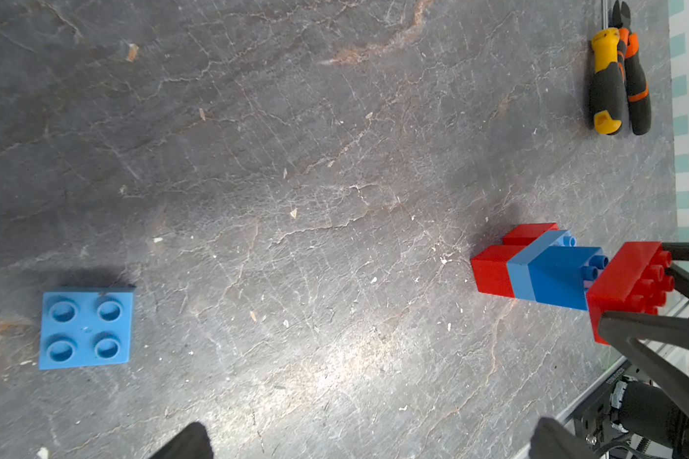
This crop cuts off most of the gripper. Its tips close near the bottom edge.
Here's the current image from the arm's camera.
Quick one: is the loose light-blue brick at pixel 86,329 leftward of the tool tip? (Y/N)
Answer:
Y.
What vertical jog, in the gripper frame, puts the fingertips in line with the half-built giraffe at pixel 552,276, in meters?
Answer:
0.035 meters down.
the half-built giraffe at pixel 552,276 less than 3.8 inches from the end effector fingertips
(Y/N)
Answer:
N.
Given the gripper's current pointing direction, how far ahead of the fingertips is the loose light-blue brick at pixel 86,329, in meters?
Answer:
0.057 meters forward.
